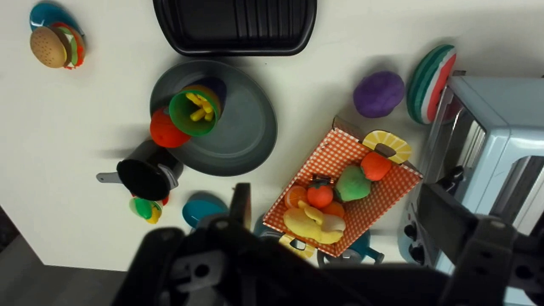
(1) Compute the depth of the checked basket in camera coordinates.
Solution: The distance from the camera to the checked basket is 23 in.
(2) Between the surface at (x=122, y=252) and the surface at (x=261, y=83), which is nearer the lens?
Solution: Between the surface at (x=261, y=83) and the surface at (x=122, y=252), the one that comes first in depth is the surface at (x=261, y=83).
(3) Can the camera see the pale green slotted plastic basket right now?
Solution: no
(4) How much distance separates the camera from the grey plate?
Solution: The depth of the grey plate is 25 in.
